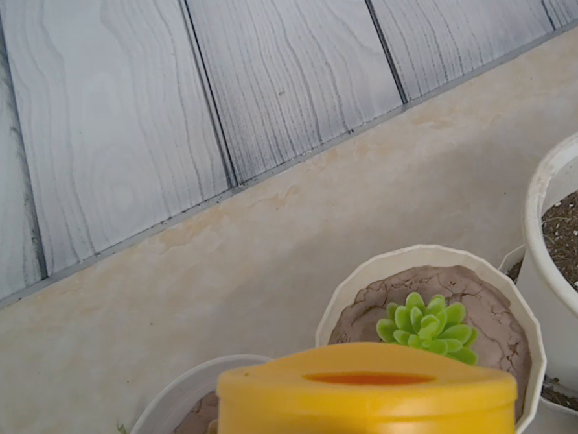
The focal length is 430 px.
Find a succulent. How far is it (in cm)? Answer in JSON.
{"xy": [418, 326], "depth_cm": 26.3}
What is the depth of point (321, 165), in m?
0.500
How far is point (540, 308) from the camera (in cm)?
28.2
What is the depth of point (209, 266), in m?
0.454
